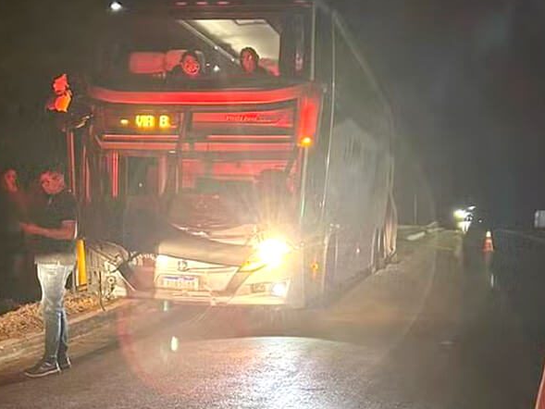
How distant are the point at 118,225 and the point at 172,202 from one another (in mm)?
758

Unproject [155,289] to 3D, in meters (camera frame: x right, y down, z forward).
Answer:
(-1.52, 1.10, 11.67)

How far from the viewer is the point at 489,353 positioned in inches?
409

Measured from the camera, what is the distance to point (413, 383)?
8.35 meters

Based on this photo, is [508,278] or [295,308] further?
[508,278]

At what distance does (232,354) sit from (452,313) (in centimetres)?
556

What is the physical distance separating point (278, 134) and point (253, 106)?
0.48m

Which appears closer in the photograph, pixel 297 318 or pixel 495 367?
pixel 495 367

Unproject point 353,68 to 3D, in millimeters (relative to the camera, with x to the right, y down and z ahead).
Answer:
(1272, -2166, 14488)

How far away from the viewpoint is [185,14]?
1195 cm

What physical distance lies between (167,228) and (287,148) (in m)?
1.86

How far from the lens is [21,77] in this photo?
45.2 ft

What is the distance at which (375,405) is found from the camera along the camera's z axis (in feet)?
24.2

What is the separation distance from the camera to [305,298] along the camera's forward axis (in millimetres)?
11977

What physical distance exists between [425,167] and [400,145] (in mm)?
39689

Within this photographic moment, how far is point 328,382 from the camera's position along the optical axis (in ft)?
27.0

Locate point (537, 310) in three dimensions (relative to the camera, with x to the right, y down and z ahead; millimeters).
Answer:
(4278, 1719, 14932)

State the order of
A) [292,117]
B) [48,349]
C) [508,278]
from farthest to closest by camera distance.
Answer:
[508,278]
[292,117]
[48,349]

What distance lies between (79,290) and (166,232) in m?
2.02

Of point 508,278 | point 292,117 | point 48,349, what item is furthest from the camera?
point 508,278

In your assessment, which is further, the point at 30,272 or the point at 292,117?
the point at 292,117

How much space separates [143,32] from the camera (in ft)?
39.2

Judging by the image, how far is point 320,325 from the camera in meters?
12.2
